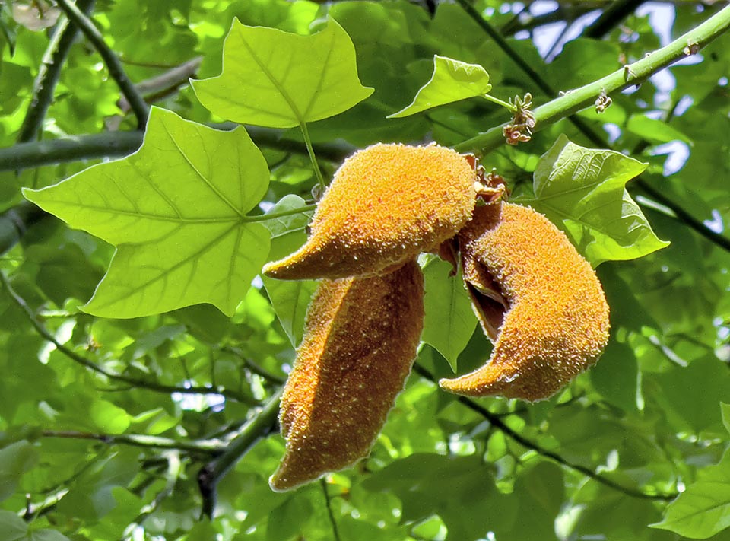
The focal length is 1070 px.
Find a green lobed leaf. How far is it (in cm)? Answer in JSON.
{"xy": [172, 219], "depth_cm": 40.5}
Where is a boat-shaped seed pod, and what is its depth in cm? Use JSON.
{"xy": [349, 371], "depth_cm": 34.2}
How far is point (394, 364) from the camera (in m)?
0.346
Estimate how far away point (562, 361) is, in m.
0.326
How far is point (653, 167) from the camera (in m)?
0.593
